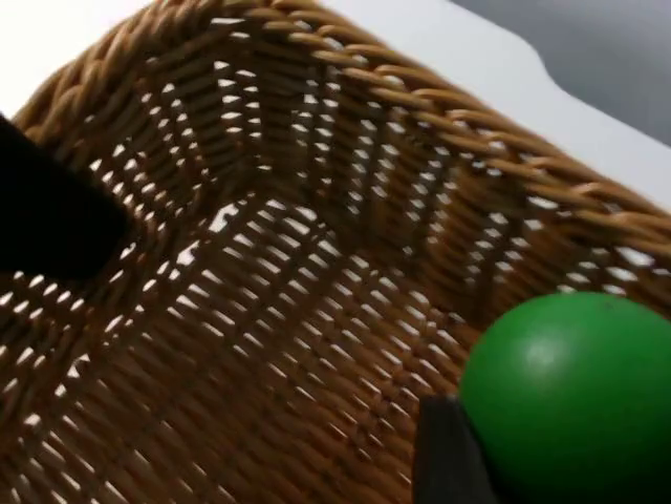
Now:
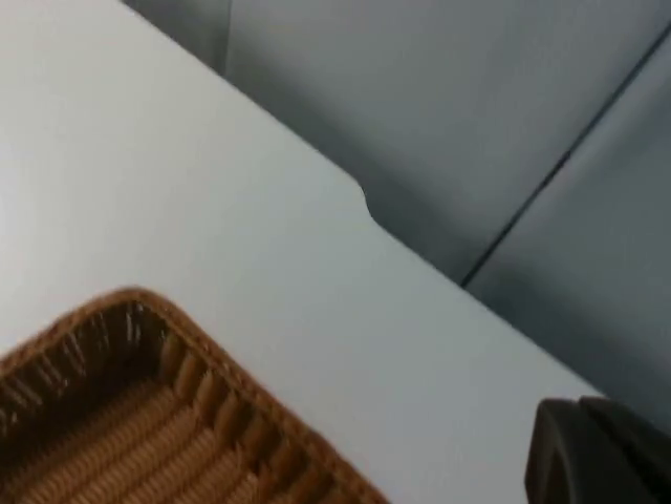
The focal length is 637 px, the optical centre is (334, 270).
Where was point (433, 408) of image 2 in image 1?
out of view
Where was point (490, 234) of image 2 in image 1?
out of view
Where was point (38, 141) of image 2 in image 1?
hidden
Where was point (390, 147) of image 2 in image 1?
out of view
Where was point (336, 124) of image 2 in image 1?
out of view
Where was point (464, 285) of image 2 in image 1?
out of view
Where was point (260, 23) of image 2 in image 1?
out of view
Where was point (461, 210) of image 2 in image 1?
out of view
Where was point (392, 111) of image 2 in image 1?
out of view
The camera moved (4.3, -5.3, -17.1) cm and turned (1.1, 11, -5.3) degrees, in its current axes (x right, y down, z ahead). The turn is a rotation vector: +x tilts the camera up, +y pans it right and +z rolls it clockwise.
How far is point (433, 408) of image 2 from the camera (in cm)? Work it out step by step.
Same point in image 1: out of view, so can't triangulate
Depth ≈ 54.2 cm
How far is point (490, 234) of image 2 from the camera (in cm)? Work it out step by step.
Same point in image 1: out of view, so can't triangulate
Depth ≈ 62.4 cm
